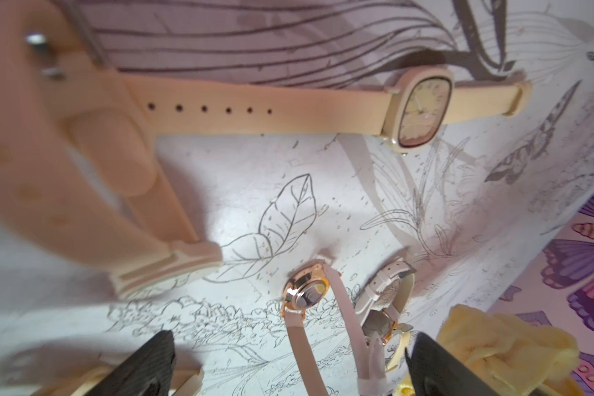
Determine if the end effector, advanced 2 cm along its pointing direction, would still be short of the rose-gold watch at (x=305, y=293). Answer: Yes
